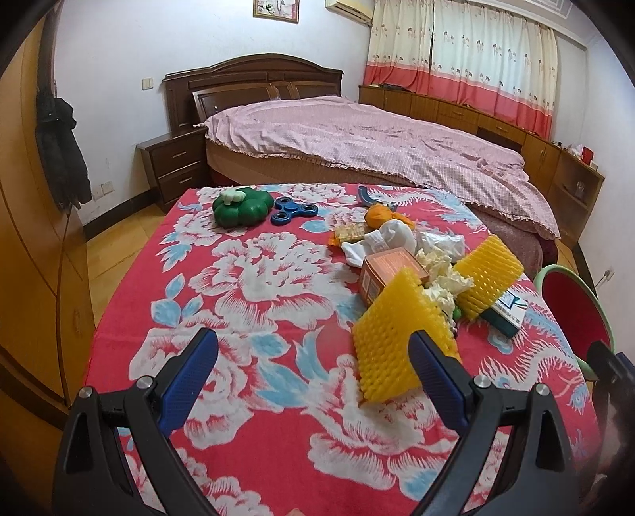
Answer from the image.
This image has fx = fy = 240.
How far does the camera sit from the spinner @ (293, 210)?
Around 353 millimeters

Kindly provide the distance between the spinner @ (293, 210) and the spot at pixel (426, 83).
Around 3282 millimeters

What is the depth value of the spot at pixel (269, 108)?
Around 1525 millimeters

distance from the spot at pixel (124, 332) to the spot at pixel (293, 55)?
Around 2707 millimeters

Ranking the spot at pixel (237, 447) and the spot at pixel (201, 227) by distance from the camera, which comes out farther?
The spot at pixel (201, 227)

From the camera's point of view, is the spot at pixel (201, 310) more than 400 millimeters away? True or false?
False

